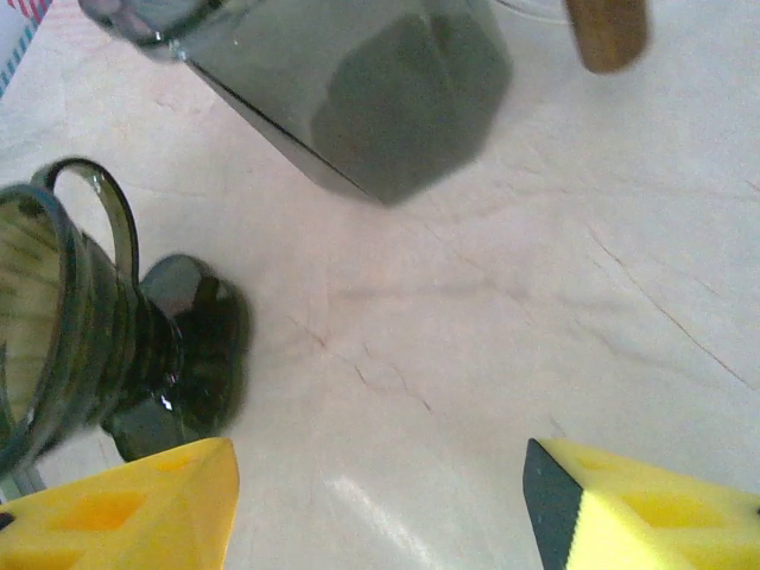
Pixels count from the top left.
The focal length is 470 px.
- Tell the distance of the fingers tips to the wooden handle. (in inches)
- 5 inches
